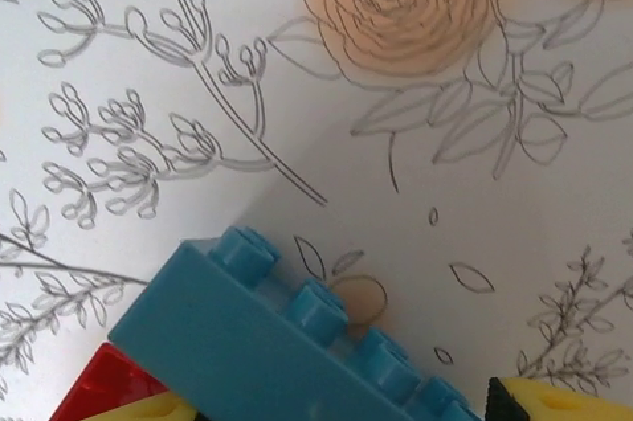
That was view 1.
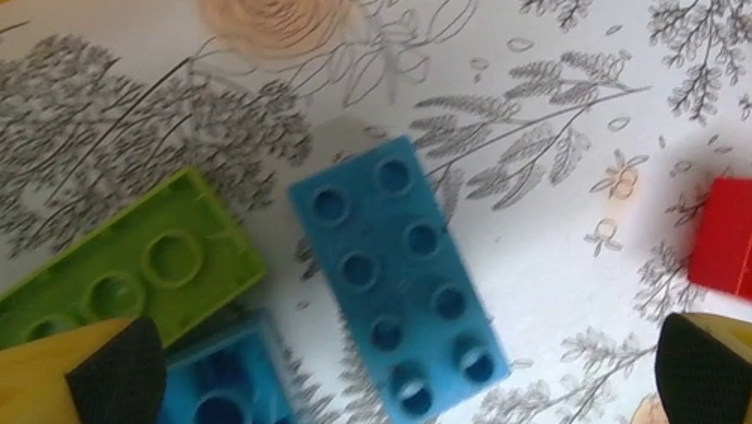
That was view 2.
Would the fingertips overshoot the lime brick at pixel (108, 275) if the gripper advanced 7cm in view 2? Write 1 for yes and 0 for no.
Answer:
1
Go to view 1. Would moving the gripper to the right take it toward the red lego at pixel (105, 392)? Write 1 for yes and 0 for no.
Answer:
0
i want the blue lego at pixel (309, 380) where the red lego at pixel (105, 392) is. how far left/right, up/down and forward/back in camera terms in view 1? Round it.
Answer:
left: 4cm / down: 1cm / forward: 3cm
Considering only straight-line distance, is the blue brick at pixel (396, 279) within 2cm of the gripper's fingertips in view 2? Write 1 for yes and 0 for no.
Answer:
0
